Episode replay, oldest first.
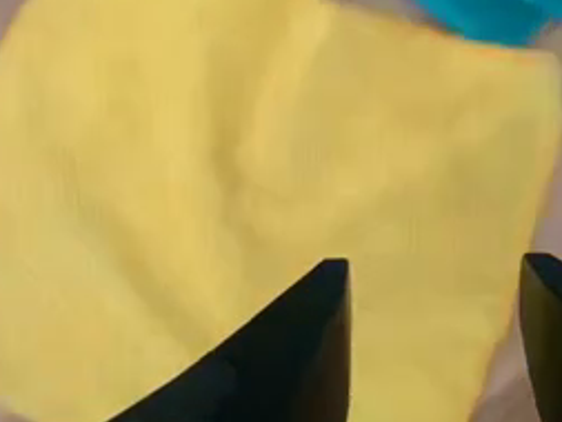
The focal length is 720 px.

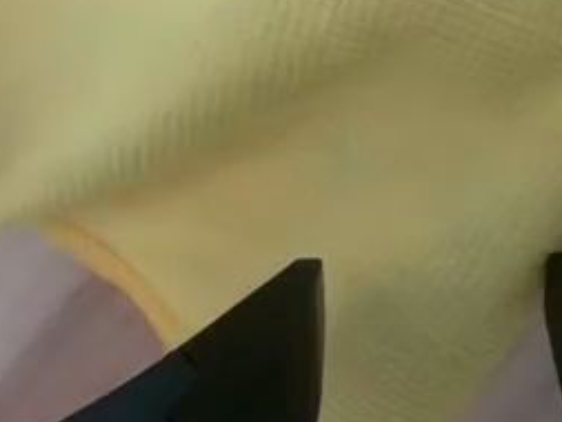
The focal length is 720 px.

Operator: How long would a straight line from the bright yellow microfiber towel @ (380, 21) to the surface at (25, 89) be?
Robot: Around 2.6in.
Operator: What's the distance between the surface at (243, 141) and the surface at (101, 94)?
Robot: Around 1.0in.
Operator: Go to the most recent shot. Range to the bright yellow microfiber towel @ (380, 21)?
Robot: Around 4.1in.
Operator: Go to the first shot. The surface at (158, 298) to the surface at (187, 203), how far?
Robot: Around 2.0in.
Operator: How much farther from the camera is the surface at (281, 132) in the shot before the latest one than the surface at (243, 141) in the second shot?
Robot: 9.1in.
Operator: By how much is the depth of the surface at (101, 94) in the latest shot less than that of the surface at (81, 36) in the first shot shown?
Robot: 9.2in.
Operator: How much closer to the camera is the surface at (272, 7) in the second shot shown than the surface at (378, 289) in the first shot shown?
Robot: 9.7in.
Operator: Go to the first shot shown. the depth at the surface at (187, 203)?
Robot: Around 14.2in.
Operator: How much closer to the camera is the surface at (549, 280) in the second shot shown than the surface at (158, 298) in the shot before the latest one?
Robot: 10.5in.
